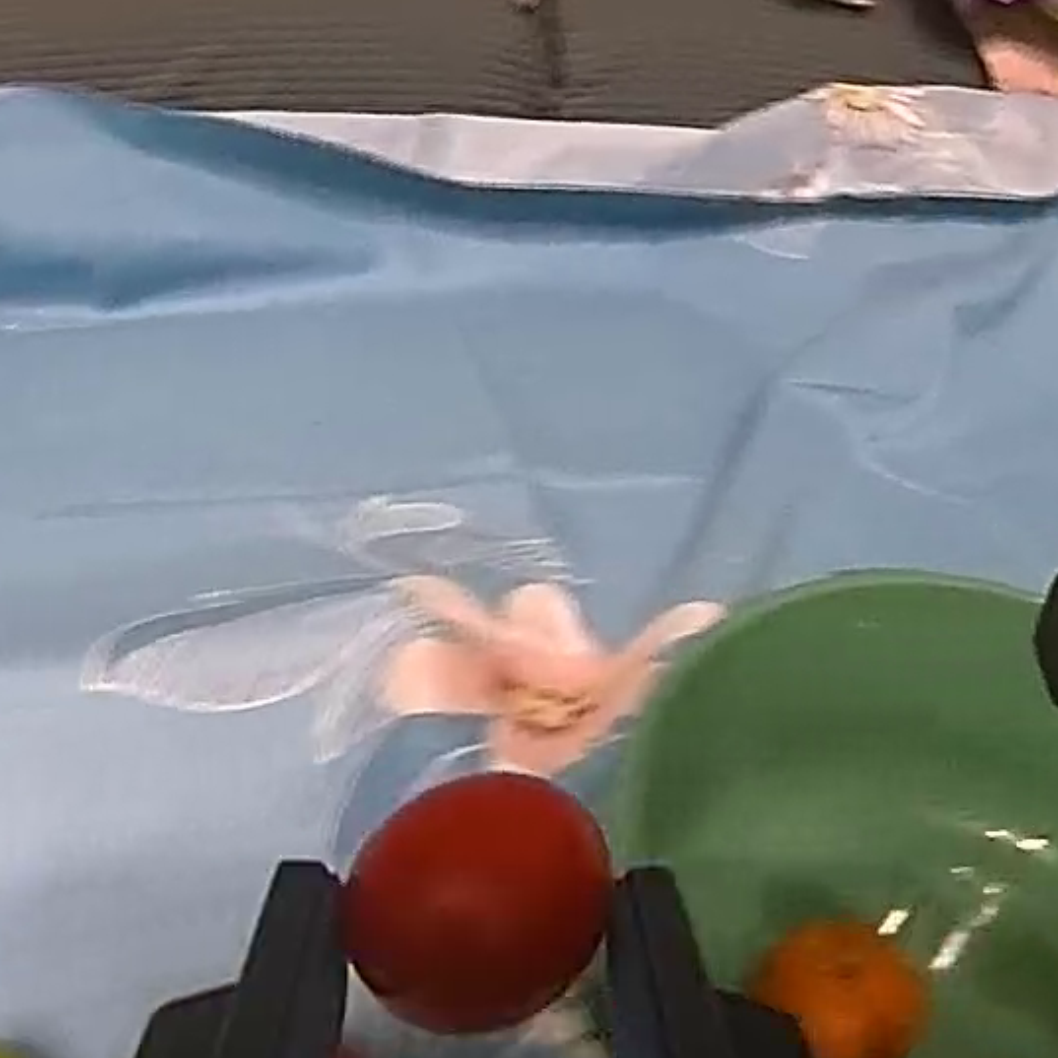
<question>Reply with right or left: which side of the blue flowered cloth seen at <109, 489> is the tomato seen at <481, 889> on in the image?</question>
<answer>right</answer>
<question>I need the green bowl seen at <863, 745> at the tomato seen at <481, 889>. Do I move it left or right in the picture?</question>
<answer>left</answer>
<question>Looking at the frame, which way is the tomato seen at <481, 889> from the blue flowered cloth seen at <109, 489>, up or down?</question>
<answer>down</answer>
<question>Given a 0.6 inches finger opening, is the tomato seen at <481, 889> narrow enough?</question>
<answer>No</answer>
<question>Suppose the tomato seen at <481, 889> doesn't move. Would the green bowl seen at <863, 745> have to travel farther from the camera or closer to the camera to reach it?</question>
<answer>closer</answer>
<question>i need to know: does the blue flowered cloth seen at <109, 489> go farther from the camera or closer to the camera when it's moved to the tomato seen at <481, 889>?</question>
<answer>closer</answer>
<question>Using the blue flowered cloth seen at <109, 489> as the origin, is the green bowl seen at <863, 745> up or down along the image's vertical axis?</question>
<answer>down</answer>
